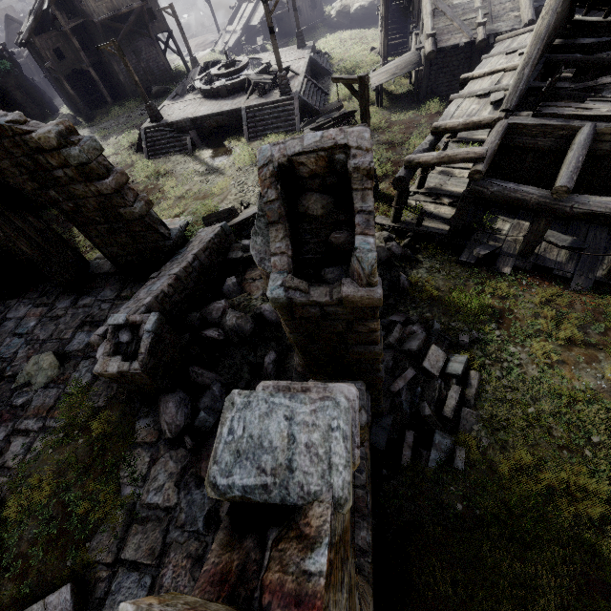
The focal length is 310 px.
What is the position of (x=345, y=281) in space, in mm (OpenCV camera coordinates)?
(460, -283, 3547)

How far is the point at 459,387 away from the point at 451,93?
19.6m

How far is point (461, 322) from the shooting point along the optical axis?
904 cm

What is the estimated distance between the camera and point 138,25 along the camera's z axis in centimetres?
3064

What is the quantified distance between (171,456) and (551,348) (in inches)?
386

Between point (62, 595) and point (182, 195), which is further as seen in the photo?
point (182, 195)

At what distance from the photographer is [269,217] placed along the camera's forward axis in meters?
3.79

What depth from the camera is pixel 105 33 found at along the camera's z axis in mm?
29359

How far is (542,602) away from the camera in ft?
14.4

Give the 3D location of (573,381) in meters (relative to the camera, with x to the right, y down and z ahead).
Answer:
(6.32, 1.79, 7.21)

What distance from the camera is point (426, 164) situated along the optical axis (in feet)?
33.2

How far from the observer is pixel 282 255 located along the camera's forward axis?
12.6 ft

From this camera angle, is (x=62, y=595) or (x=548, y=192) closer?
(x=62, y=595)

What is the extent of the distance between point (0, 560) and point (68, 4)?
142 ft

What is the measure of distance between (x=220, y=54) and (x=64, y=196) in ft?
129

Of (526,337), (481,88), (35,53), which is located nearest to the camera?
(526,337)

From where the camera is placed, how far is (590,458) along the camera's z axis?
6.01 metres

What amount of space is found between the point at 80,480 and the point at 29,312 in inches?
309

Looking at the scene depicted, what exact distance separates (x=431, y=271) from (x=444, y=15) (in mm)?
16392

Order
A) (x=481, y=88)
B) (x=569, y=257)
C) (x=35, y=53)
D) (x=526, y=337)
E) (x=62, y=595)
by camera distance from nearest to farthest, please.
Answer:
1. (x=62, y=595)
2. (x=526, y=337)
3. (x=569, y=257)
4. (x=481, y=88)
5. (x=35, y=53)

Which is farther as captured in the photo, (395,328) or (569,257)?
(569,257)

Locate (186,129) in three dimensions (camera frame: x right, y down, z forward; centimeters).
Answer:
(-863, -1279, 2219)

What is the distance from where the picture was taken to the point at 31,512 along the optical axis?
682cm
